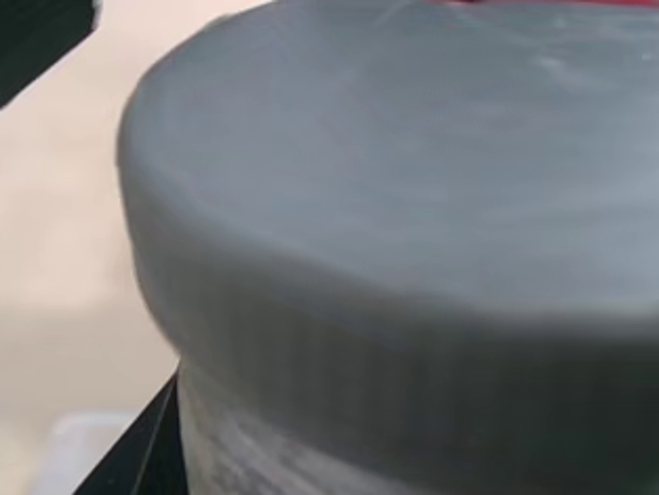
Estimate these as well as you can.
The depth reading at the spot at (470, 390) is 5.2 centimetres.
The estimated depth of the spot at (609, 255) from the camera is 5.2 centimetres.
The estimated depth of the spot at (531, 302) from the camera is 5.0 centimetres.
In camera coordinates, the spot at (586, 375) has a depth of 5.0 centimetres.
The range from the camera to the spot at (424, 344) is 5.2 centimetres.
